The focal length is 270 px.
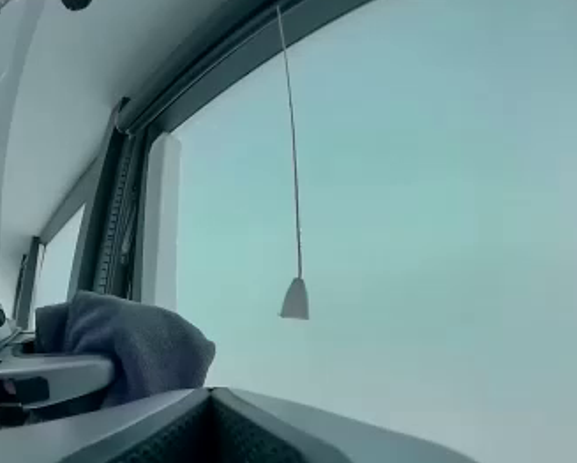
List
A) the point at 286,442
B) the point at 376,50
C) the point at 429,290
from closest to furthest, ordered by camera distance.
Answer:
the point at 286,442 < the point at 429,290 < the point at 376,50

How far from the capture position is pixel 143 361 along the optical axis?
0.527 ft

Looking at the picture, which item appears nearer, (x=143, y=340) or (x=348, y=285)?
(x=143, y=340)

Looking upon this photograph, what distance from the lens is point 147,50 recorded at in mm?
452

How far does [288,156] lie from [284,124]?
0.056 m

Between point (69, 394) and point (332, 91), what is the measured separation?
45.1cm

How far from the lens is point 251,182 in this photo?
16.34 inches

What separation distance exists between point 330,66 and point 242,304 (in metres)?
0.371

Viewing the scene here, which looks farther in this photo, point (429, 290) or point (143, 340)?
point (429, 290)

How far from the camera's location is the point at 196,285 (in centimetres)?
42.6

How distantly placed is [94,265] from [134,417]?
0.468 meters

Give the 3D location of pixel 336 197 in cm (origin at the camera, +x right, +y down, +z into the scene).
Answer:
(5.9, -4.2, 33.7)

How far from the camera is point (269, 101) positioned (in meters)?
0.428

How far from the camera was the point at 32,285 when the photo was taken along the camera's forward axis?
50.59 inches

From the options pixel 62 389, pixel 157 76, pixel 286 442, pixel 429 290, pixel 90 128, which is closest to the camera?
pixel 286 442

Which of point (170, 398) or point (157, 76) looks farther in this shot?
point (157, 76)

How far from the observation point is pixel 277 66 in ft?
1.409

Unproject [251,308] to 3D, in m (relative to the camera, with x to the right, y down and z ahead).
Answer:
(-0.050, 0.108, 0.363)

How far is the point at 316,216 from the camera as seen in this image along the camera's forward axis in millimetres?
345

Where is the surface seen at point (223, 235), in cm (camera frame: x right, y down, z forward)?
(-10.4, 0.6, 42.1)

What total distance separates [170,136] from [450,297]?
0.575m

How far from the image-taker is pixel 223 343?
371 mm

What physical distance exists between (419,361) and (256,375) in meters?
0.205
